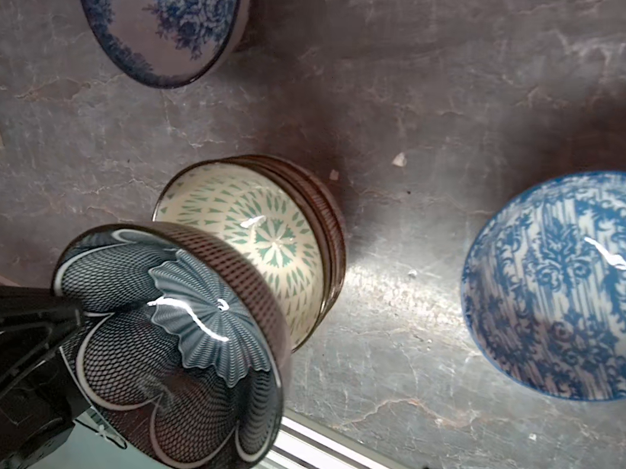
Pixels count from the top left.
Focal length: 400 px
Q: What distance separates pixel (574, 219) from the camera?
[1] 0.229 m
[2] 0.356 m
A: [1]
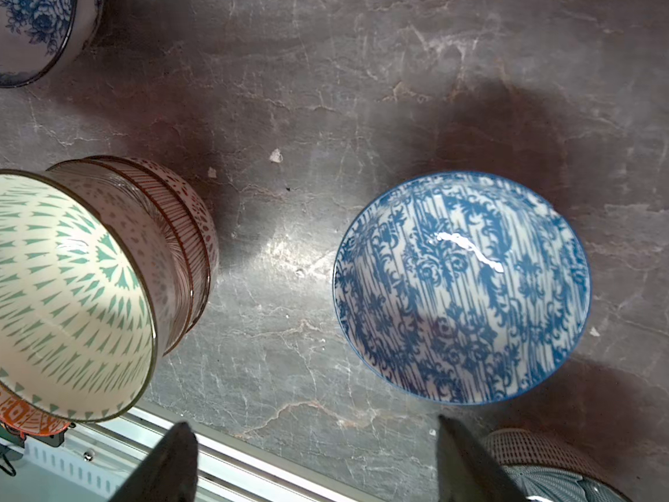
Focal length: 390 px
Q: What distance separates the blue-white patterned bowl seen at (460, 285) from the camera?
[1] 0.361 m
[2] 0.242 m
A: [2]
